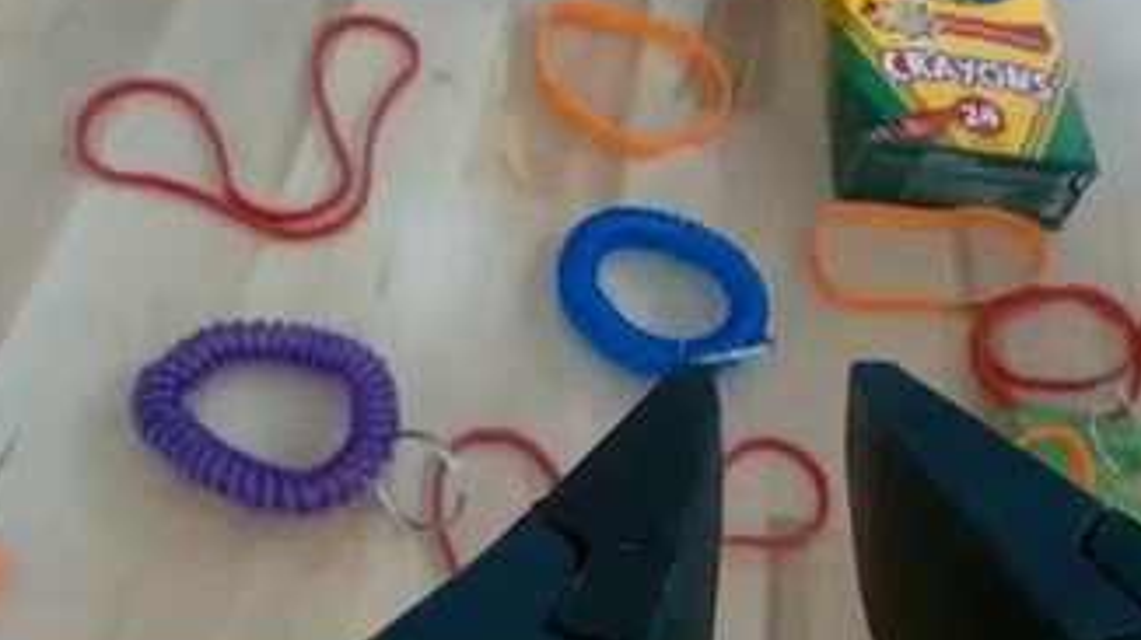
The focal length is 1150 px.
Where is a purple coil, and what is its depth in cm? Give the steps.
Position in the image: (257, 344)
Edges: (134, 417), (397, 417)
Span in the image = 397 - 134 = 263 px
True span ≈ 5.4 cm
Depth = focal length * true span / span in the image = 1150 * 5.4 / 263 = 23.6 cm
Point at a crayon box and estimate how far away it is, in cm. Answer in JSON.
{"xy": [957, 117], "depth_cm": 31.8}
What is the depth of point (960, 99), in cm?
32.2
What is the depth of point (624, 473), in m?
0.080
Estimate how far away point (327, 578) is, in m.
0.237
